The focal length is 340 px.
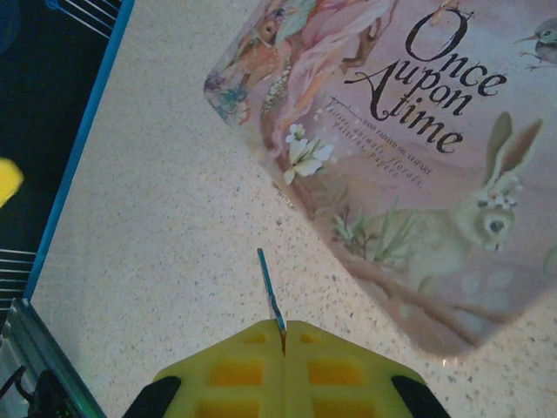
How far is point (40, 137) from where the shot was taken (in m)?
0.600

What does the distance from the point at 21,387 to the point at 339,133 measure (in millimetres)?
574

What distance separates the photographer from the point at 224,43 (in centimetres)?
40.5

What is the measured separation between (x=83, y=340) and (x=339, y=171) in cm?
44.8

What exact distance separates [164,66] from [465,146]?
1.470ft

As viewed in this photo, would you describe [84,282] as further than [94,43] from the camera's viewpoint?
No

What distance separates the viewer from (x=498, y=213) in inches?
5.14

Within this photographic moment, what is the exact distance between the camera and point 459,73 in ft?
0.493

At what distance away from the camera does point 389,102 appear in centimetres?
16.8

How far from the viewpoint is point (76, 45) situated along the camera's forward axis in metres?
0.605

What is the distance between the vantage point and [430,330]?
13.6 centimetres

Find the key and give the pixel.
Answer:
[271,292]

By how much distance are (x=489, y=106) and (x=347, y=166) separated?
0.217 ft

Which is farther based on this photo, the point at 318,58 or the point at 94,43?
the point at 94,43

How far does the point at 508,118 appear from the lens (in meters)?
0.135

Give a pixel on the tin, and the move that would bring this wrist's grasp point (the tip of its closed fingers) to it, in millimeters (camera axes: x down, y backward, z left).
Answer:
(418,131), offset (-72, -64, -62)

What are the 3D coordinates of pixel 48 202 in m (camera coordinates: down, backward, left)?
(-0.019, -0.634, 0.435)

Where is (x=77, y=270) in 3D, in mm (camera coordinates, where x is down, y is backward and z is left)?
(87, -506, 304)

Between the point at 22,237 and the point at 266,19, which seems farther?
the point at 22,237
